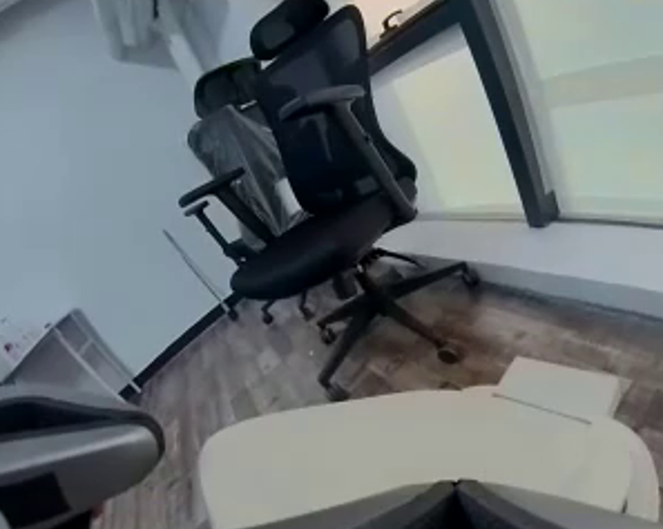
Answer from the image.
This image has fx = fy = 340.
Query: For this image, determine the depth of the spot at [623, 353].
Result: 0.535 m
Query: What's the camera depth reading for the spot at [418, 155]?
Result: 1.617 m
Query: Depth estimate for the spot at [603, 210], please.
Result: 0.878 m
